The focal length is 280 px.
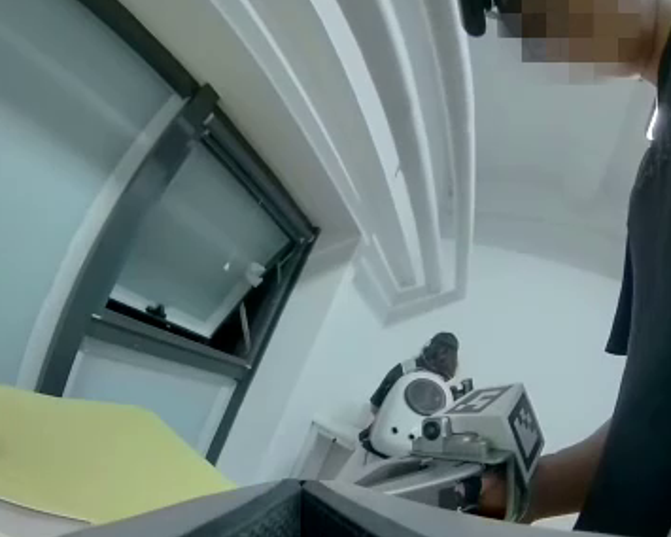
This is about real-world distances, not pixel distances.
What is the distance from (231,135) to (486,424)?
116.2 cm

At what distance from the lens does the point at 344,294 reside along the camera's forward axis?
4.841 ft

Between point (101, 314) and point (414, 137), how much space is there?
1.249 meters

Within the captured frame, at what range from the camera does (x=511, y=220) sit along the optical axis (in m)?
2.283

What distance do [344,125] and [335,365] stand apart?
46.71 inches

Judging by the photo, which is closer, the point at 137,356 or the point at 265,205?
the point at 137,356

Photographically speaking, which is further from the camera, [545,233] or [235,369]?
[545,233]

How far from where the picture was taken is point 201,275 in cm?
128.6

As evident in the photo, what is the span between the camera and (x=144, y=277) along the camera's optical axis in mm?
1068

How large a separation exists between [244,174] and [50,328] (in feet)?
3.037

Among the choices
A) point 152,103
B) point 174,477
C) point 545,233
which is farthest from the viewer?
point 545,233

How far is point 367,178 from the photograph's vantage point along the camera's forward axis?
4.632ft

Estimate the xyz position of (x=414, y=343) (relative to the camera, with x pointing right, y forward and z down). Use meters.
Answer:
(0.591, 2.030, 0.528)

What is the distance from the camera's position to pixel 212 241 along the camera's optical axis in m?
1.268

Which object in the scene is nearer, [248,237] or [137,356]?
[137,356]

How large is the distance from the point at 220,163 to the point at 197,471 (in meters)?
1.144

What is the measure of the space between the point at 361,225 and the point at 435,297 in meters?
1.023

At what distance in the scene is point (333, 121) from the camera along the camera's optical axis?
1.164m

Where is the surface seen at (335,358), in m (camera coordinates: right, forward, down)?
(0.006, 1.518, 0.490)

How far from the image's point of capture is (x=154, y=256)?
3.509ft

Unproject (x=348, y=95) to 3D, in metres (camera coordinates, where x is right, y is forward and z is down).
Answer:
(0.059, 1.041, -0.645)

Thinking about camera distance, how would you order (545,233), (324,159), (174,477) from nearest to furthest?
(174,477) → (324,159) → (545,233)

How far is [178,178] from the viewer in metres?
1.041
